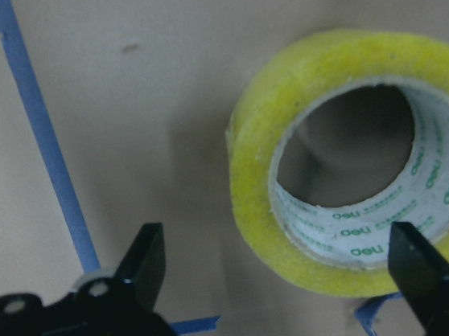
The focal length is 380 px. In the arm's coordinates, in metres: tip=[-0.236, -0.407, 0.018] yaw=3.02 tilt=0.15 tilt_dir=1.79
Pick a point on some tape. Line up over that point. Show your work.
Tape: at (327, 249)
Where the gripper would land: (275, 233)
Offset right in the image ~ 0.021 m
Offset up in the image ~ -0.008 m
Image right, in the arm's axes = (cos(yaw), sin(yaw)) = (cos(3.02), sin(3.02)) = (-0.993, 0.121)
Image up, in the arm's axes = (-sin(yaw), cos(yaw)) = (-0.121, -0.993)
Move = offset right * image right + offset up * image up = 0.021 * (-0.993, 0.121) + (-0.008) * (-0.121, -0.993) = (-0.020, 0.010) m
New position = tip + move = (-0.236, -0.407) + (-0.020, 0.010) = (-0.256, -0.397) m
Distance to move = sqrt((-0.020)**2 + 0.010**2) = 0.022 m
Lined up before the move (within 0.02 m)? 0.022 >= 0.02, so no
